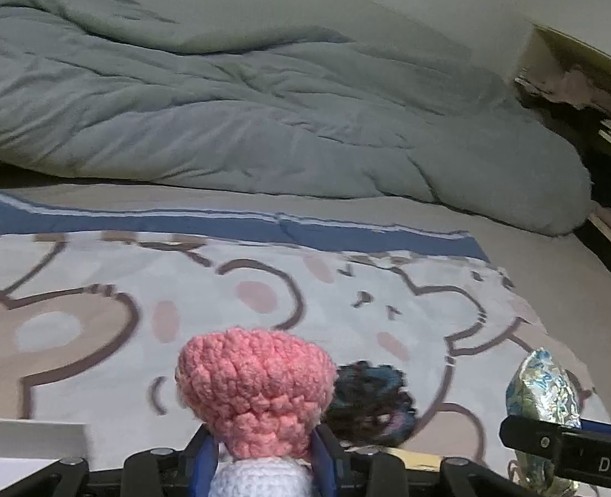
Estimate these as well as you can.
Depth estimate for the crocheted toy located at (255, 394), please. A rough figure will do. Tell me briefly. 122 mm or so.
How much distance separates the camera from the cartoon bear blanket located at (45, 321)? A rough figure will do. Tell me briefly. 325 mm or so.
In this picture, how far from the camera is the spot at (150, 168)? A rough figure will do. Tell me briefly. I'd say 580 mm.
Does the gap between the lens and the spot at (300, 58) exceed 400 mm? yes
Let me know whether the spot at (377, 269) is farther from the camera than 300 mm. yes
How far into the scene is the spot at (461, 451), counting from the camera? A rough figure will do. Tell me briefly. Maybe 361 mm.
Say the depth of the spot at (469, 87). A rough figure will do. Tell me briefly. The camera is 1095 mm from the spot at (469, 87).
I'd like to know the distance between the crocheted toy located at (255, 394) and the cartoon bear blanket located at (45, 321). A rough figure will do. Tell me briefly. My estimate is 303 mm.
